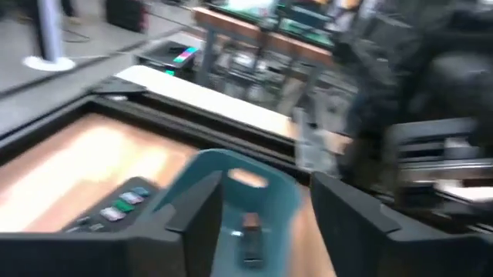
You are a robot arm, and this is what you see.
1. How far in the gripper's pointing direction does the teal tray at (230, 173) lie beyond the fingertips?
Estimated 120 millimetres.
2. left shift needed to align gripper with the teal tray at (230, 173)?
Yes
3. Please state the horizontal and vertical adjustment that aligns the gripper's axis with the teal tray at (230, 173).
Shift 27 millimetres left and 57 millimetres down.
